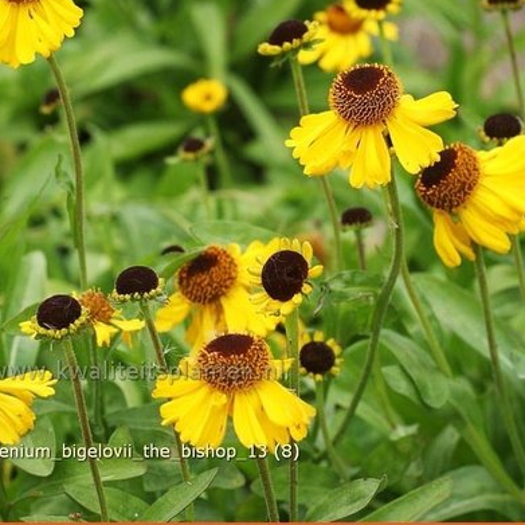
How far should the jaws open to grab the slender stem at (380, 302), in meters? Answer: Approximately 0.003 meters
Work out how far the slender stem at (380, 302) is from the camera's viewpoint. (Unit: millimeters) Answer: Approximately 529 millimeters
